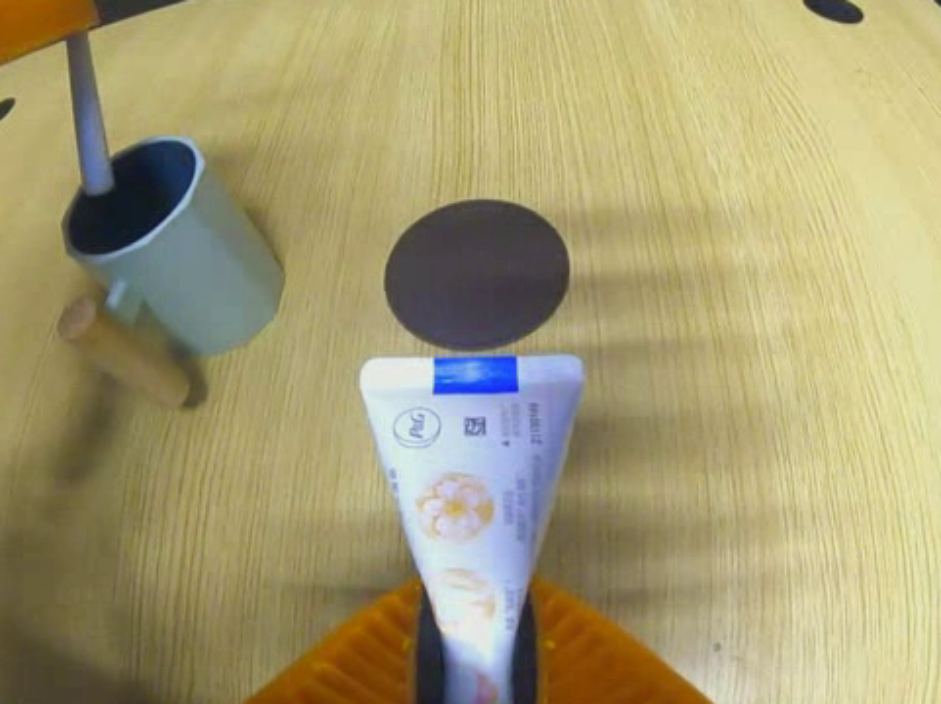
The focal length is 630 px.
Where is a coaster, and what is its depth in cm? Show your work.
Position in the image: (476, 272)
Edge pixels: (384, 275), (570, 275)
Span in pixels = 570 - 384 = 186 px
True span ≈ 8.5 cm
Depth = focal length · true span / span in pixels = 630 · 8.5 / 186 = 28.8 cm
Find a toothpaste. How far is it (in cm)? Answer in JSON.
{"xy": [472, 462], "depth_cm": 11.9}
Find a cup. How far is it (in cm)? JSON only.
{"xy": [179, 259], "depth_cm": 22.2}
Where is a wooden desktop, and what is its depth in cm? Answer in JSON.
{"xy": [775, 386], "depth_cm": 23.3}
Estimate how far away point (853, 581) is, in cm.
18.4
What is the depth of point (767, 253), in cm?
26.8
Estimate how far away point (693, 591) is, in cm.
19.6
